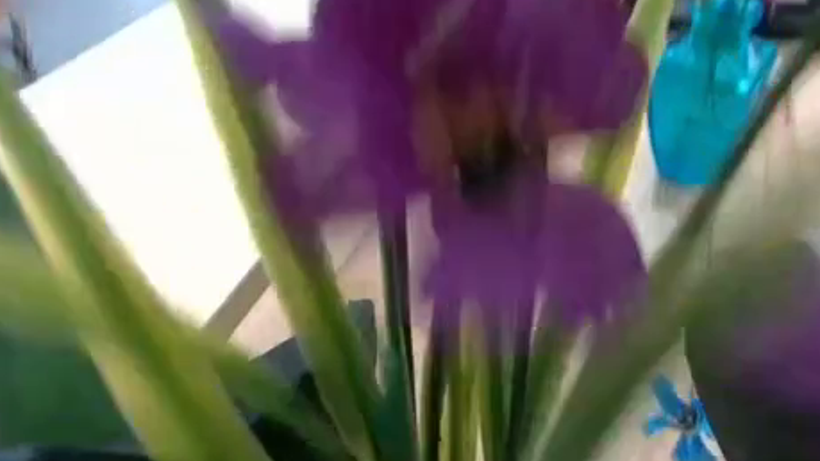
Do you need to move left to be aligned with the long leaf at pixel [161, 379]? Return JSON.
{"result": true}
